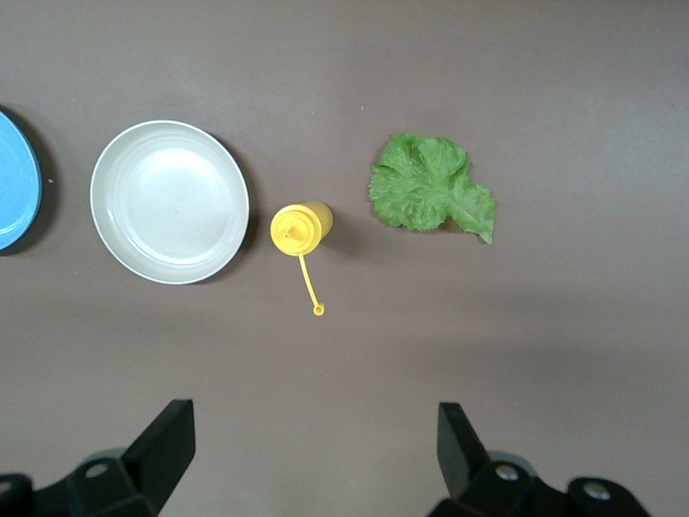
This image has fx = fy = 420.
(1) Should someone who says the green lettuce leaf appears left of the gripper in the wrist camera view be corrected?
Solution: Yes.
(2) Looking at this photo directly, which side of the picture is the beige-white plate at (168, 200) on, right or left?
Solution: Left.
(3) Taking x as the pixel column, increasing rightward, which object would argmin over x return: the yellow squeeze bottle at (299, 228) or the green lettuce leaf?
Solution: The yellow squeeze bottle.
